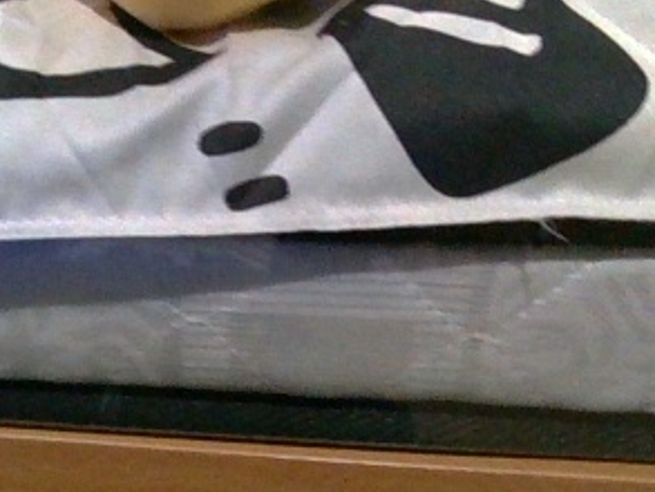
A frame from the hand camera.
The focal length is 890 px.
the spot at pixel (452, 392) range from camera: 24.9 centimetres.
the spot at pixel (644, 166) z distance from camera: 21.0 centimetres.
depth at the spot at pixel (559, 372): 24.3 centimetres.
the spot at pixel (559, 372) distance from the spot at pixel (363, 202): 7.7 centimetres.
